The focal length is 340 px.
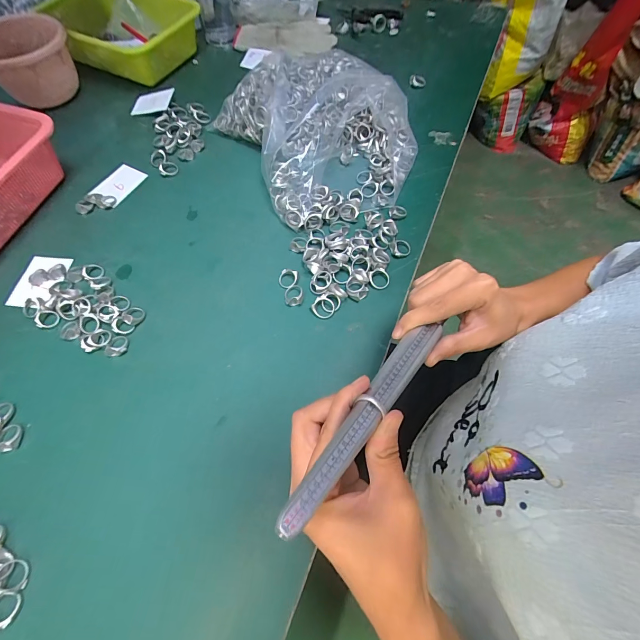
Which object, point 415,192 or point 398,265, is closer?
point 398,265

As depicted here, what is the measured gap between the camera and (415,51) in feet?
2.151

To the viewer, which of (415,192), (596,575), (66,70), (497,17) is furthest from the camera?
(497,17)

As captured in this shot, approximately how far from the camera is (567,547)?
0.541 feet

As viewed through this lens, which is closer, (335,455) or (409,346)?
(335,455)

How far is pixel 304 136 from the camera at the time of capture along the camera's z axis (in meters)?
0.525

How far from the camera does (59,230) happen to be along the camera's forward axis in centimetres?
47.6

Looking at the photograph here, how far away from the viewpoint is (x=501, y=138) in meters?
1.636

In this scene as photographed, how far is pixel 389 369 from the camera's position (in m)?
0.215

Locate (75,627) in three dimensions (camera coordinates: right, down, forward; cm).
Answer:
(-19.9, 25.1, 27.4)

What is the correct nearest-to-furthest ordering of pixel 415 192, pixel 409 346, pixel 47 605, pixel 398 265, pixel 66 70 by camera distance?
pixel 409 346 < pixel 47 605 < pixel 398 265 < pixel 415 192 < pixel 66 70

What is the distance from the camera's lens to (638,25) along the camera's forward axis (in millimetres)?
1211

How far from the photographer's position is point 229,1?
2.326 ft

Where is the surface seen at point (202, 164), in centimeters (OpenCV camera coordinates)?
(-18.8, -24.9, 53.6)

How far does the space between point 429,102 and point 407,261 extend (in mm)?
382

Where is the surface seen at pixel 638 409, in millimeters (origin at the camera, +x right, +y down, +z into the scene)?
(167, 47, 176)

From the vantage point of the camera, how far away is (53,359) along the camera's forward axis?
1.255 feet

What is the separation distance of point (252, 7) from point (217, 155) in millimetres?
496

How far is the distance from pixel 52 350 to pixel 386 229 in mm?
428

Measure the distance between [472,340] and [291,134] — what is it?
423mm

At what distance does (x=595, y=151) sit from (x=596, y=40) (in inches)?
18.85

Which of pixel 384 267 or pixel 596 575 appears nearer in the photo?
pixel 596 575

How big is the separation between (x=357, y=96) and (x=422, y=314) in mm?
455
